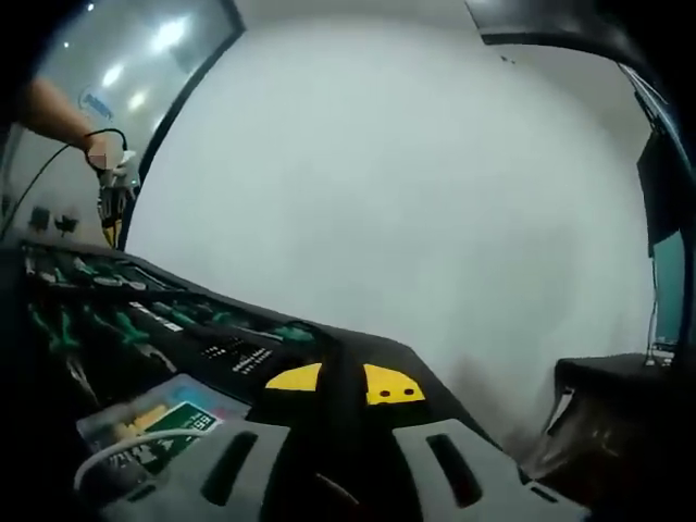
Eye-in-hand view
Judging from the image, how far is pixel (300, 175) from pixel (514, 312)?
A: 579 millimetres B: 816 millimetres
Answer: B
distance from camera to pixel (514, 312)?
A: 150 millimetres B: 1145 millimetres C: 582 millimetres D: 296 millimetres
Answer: C
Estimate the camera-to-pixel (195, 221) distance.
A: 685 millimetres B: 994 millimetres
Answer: A
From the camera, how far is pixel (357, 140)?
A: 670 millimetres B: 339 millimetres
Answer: A
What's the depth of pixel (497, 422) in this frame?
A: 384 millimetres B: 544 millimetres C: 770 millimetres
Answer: B
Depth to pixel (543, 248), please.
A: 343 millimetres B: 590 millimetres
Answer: B
